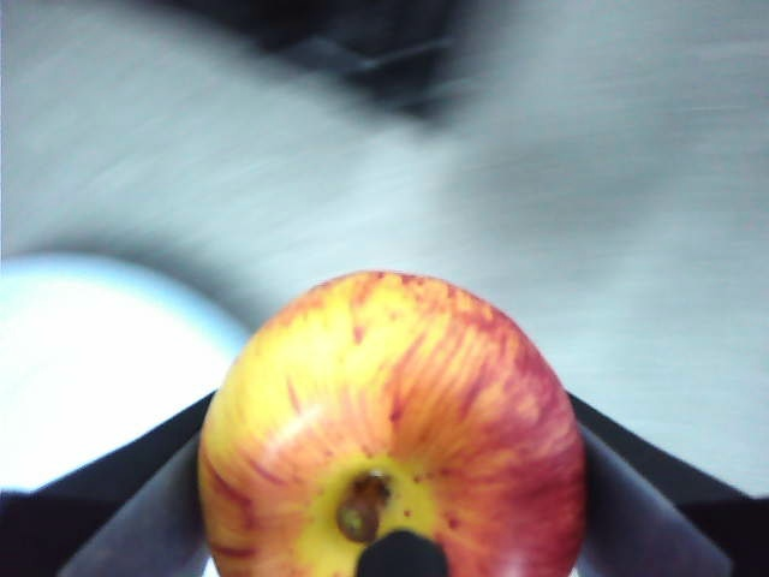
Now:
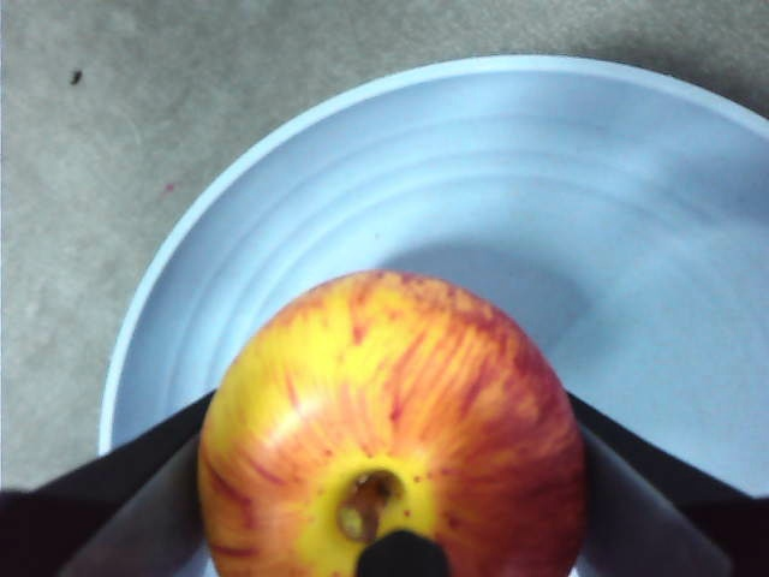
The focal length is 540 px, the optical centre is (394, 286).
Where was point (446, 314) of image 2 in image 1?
moved
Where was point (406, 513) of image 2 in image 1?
moved
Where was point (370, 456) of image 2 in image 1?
moved
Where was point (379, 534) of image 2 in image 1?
moved
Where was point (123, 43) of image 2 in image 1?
out of view
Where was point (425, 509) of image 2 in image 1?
moved
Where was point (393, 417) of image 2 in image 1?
moved
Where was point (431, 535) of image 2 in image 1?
moved
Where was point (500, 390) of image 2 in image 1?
moved
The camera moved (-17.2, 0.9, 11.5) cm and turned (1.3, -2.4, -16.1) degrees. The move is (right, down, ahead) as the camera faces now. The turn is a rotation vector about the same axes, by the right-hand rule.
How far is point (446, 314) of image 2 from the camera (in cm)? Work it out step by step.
In image 1: it moved, so can't triangulate
Depth ≈ 8.6 cm
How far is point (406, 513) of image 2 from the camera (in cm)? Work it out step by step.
In image 1: it moved, so can't triangulate
Depth ≈ 7.8 cm
